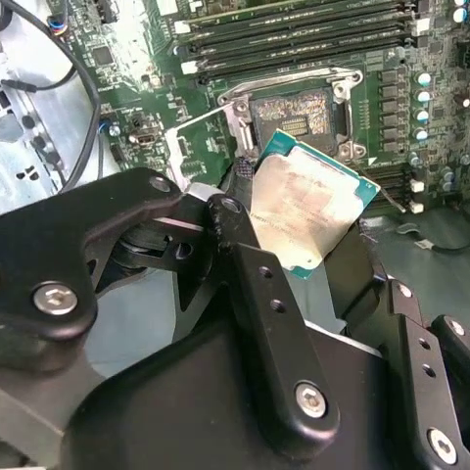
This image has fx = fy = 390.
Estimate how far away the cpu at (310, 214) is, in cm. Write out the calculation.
True size ≈ 4.1 cm
Opposite edges: (252, 181), (344, 233)
Apparent size = √((344 - 252)² + (233 - 181)²) = 106 px
Distance = focal length × true size / apparent size = 390 × 4.1 / 106 = 15.1 cm
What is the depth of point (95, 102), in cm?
26.5
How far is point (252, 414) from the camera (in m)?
0.063
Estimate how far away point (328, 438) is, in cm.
5.9
